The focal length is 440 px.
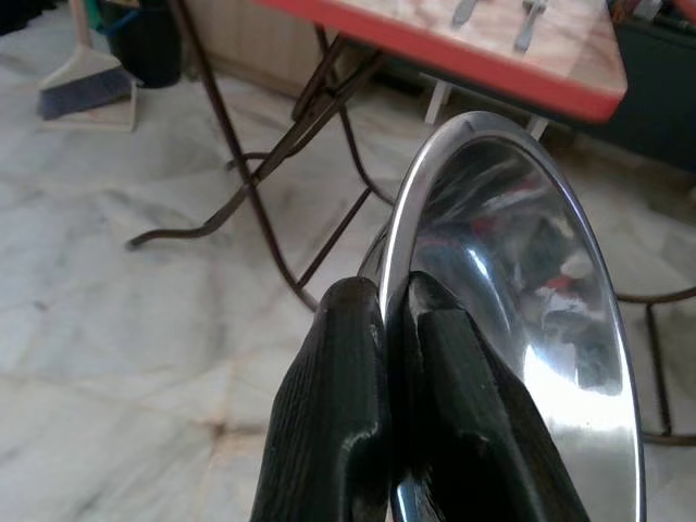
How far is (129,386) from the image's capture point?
2.776 feet

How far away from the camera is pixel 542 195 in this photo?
175 mm

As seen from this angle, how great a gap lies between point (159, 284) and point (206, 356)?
220 millimetres

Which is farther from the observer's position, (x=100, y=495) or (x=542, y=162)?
(x=100, y=495)

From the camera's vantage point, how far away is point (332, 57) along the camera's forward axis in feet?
2.314

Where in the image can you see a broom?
(88, 82)

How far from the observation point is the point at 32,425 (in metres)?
0.781

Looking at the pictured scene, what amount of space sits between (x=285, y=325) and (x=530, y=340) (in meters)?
0.854

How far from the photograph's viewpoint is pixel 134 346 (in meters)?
0.897

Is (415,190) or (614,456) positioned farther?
(614,456)

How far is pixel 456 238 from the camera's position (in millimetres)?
172

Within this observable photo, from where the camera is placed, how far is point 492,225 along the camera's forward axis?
176mm

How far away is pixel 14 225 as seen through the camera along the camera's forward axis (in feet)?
3.412

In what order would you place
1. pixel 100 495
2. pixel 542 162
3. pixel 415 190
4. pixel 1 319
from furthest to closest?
pixel 1 319 > pixel 100 495 > pixel 542 162 > pixel 415 190

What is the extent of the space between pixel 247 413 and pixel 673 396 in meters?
1.021

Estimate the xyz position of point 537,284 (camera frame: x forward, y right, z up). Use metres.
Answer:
(0.184, 0.078, -0.010)

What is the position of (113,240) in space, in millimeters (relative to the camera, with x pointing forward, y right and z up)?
(1066, -576, 48)

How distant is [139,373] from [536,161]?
0.891 m
